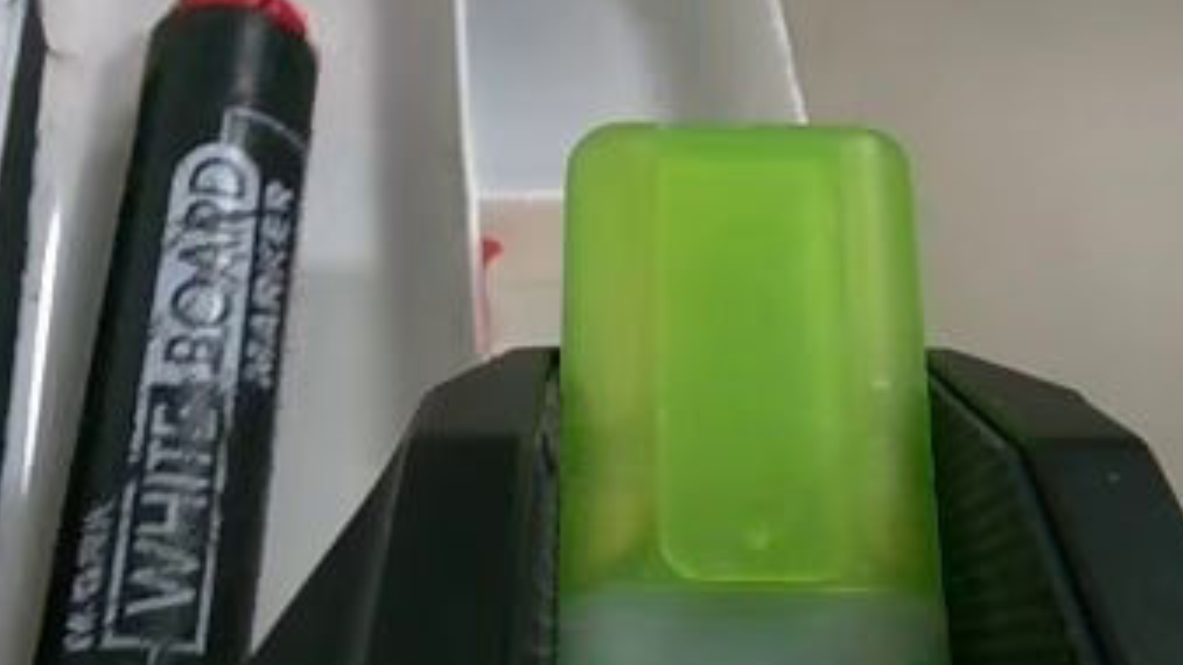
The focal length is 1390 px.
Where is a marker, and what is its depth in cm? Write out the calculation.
Pixel: (148, 596)
Edges: (58, 551), (254, 587)
Size in pixels = √((254 - 58)² + (587 - 551)²) = 199 px
Physical size ≈ 1.8 cm
Depth = focal length × physical size / size in pixels = 1390 × 1.8 / 199 = 12.6 cm
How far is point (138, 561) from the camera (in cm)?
12.1
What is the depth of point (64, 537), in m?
0.126
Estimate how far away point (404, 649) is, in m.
0.064
